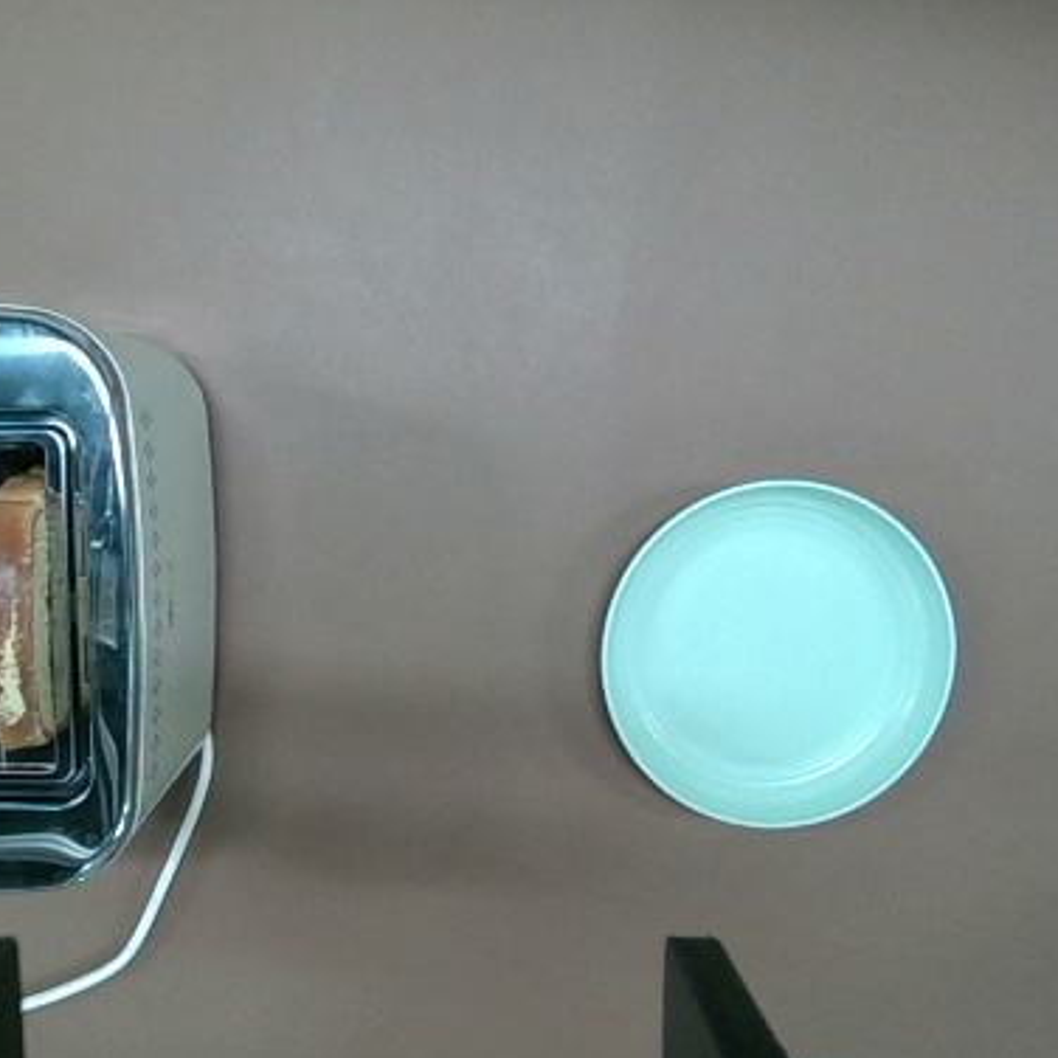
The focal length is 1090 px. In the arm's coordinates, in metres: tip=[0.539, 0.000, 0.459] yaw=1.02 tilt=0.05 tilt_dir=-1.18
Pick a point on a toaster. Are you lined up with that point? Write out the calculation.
Toaster: pixel (175, 589)
Going straight down, the gripper lands at: (420, 548)
Error right in the image ≈ -0.115 m
Error up in the image ≈ -0.004 m
Image right, in the arm's axes = (cos(yaw), sin(yaw)) = (cos(1.02), sin(1.02)) = (0.523, 0.852)
Image up, in the arm's axes = (-sin(yaw), cos(yaw)) = (-0.852, 0.523)
Move = error right · image right + error up · image up = -0.115 · (0.523, 0.852) + (-0.004) · (-0.852, 0.523) = (-0.057, -0.100) m
Target = tip + move = (0.539, 0.000) + (-0.057, -0.100) = (0.482, -0.100) m
Distance to move = √((-0.057)² + (-0.100)²) = 0.115 m
Lined up (within 0.02 m)? 0.115 ≥ 0.02, so no
